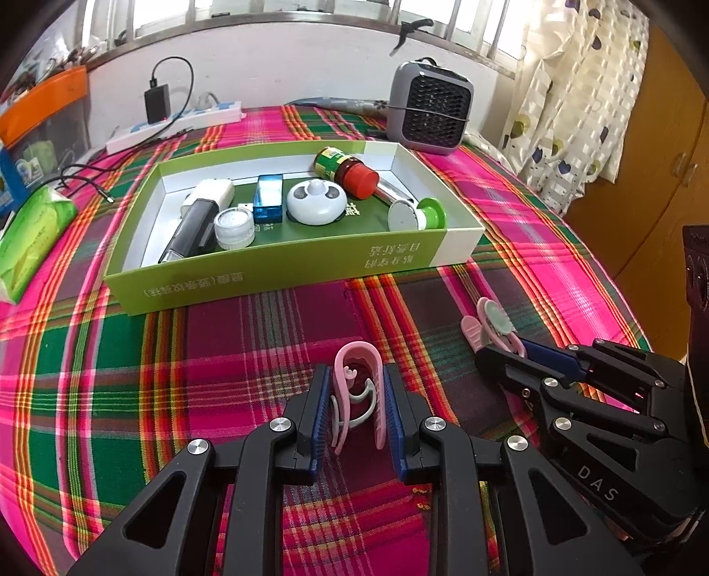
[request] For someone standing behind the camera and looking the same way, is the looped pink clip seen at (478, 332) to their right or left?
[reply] Right
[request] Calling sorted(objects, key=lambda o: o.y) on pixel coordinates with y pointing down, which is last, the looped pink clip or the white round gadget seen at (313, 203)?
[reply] The looped pink clip
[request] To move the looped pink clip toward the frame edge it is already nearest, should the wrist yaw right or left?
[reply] Left
